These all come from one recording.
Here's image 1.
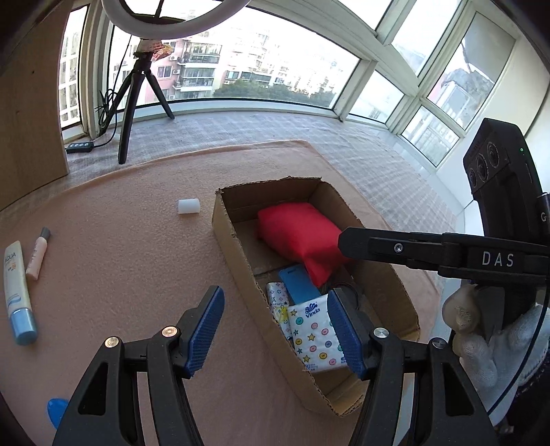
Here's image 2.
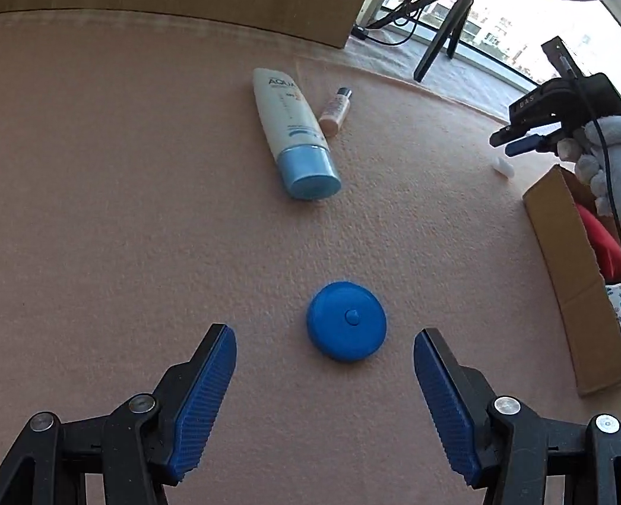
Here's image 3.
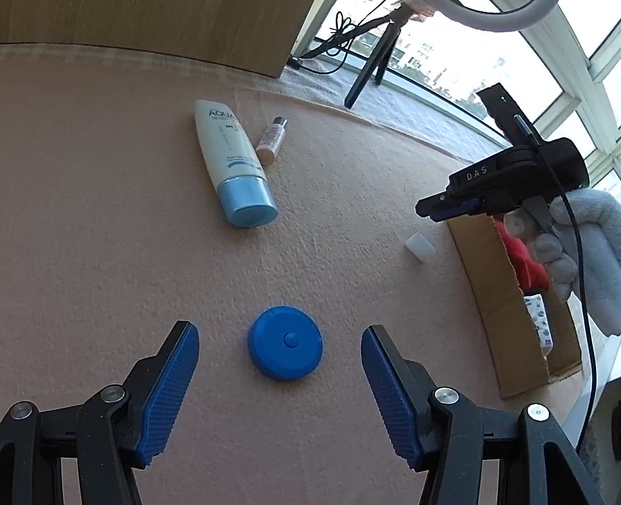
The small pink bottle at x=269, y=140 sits 0.302 m from the camera.
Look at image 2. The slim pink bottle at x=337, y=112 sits 0.308 m from the camera.
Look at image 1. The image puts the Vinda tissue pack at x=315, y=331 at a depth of 0.184 m.
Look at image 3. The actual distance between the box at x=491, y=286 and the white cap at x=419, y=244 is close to 0.103 m.
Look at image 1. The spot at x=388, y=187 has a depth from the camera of 0.559 m.
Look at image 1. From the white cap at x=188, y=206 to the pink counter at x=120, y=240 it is 0.102 m.
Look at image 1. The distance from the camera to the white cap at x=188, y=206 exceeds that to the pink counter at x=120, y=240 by 0.055 m.
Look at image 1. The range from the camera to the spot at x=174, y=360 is 0.062 m.
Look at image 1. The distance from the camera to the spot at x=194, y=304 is 0.204 m.
